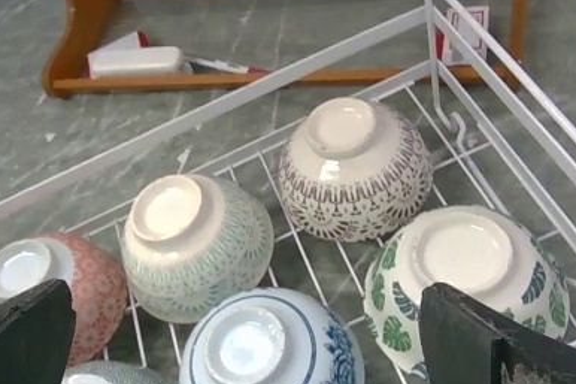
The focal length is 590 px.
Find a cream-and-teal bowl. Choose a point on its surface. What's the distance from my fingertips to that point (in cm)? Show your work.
Where the fingertips would meet: at (255, 287), depth ≈ 14.9 cm
Cream-and-teal bowl: at (473, 248), depth ≈ 32.5 cm
Forward = object depth - fingertip depth = 32.5 - 14.9 = 17.6 cm
Right of the fingertips ≈ 11.7 cm
Down from the fingertips ≈ -0.2 cm
Total distance = sqrt(forward^2 + right^2 + down^2) = sqrt(17.6^2 + 11.7^2 + (-0.2)^2) = 21.1 cm
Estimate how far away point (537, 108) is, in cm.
48.2
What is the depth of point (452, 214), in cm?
33.8
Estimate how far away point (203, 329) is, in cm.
35.3
